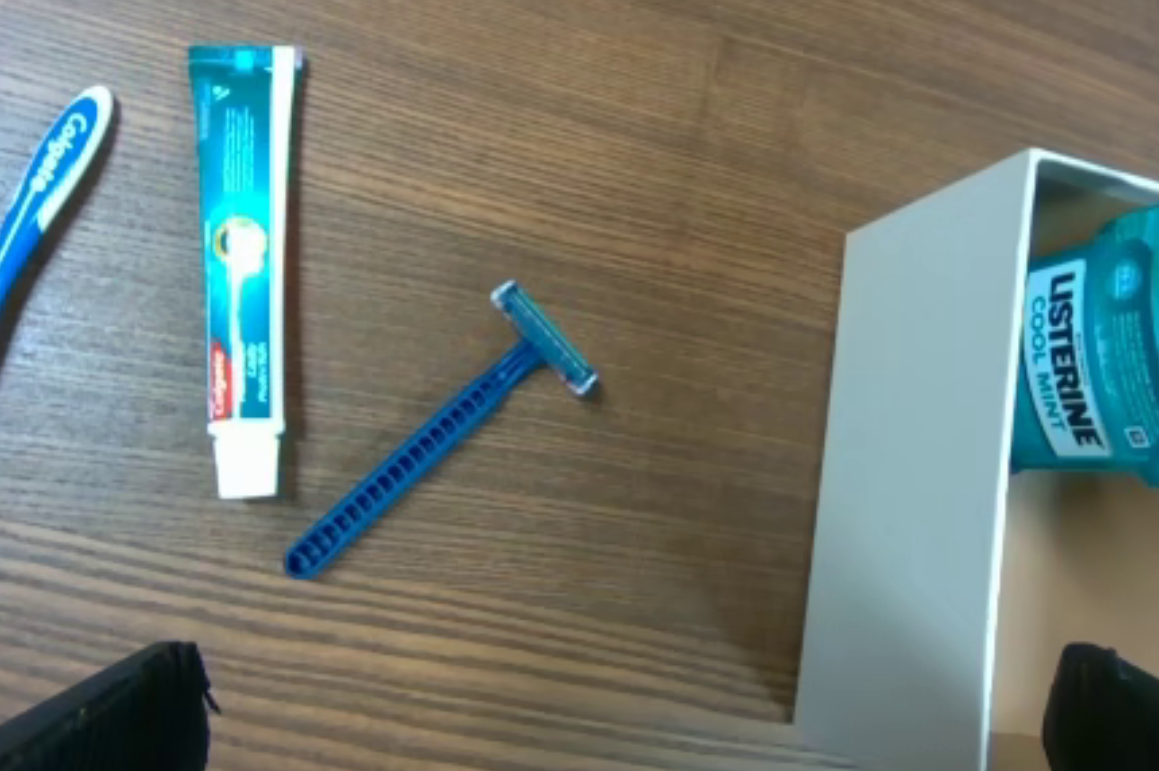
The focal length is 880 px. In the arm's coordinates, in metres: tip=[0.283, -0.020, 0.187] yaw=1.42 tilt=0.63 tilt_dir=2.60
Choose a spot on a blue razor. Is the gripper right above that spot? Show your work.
Blue razor: at (543, 349)
Going straight down, the gripper lands at: (463, 547)
Offset right in the image: about 0.023 m
Offset up in the image: about 0.064 m
Image right, in the arm's axes = (cos(yaw), sin(yaw)) = (cos(1.42), sin(1.42)) = (0.150, 0.989)
Image up, in the arm's axes = (-sin(yaw), cos(yaw)) = (-0.989, 0.150)
Move = offset right * image right + offset up * image up = 0.023 * (0.150, 0.989) + 0.064 * (-0.989, 0.150) = (-0.060, 0.032) m
New position = tip + move = (0.283, -0.020) + (-0.060, 0.032) = (0.223, 0.012) m
Length of the move = sqrt((-0.060)^2 + 0.032^2) = 0.068 m
Lined up (within 0.02 m)? 0.068 >= 0.02, so no
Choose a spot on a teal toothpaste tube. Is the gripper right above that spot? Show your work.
Teal toothpaste tube: at (238, 74)
Going straight down, the gripper lands at: (463, 547)
Offset right in the image: about -0.076 m
Offset up in the image: about 0.147 m
Image right, in the arm's axes = (cos(yaw), sin(yaw)) = (cos(1.42), sin(1.42)) = (0.150, 0.989)
Image up, in the arm's axes = (-sin(yaw), cos(yaw)) = (-0.989, 0.150)
Move = offset right * image right + offset up * image up = -0.076 * (0.150, 0.989) + 0.147 * (-0.989, 0.150) = (-0.157, -0.053) m
New position = tip + move = (0.283, -0.020) + (-0.157, -0.053) = (0.126, -0.073) m
Length of the move = sqrt((-0.157)^2 + (-0.053)^2) = 0.166 m
Lined up (within 0.02 m)? 0.166 >= 0.02, so no
